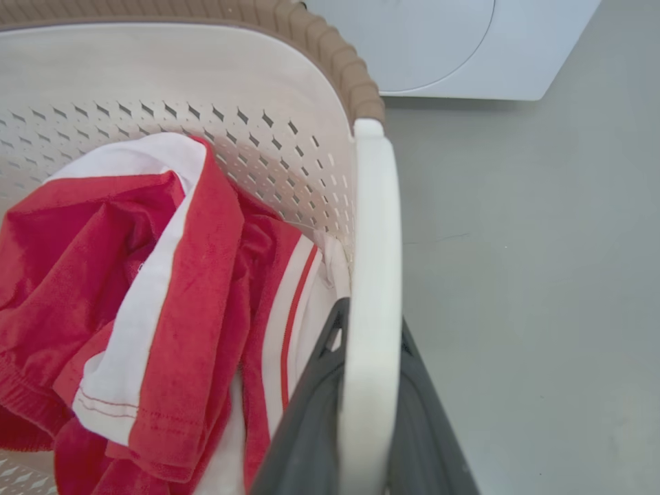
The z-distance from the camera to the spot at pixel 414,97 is 28.4 centimetres.
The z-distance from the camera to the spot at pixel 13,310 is 16.5 centimetres.
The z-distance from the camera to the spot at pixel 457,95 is 26.0 centimetres.
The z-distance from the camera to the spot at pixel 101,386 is 14.9 centimetres.
